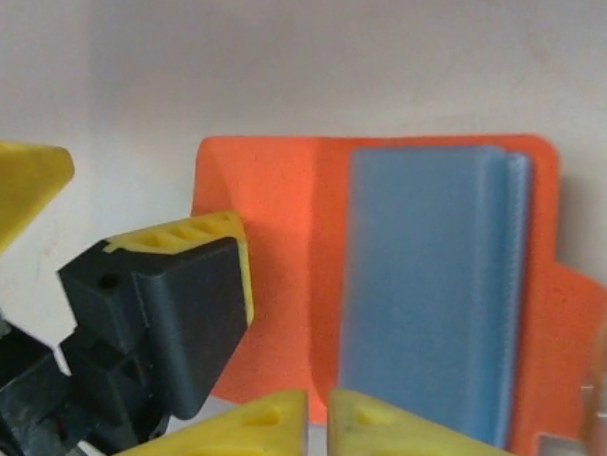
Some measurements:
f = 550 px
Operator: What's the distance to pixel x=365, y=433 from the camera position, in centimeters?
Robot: About 7.5 centimeters.
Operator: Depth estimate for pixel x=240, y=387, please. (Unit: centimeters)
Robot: About 21.5 centimeters from the camera.
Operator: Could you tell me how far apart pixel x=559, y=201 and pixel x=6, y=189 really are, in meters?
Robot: approx 0.209 meters
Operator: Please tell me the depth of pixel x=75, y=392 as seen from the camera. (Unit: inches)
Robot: Somewhere near 6.1 inches.
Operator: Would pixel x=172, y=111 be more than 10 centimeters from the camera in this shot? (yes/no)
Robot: yes
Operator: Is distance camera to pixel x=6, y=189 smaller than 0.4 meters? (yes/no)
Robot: yes
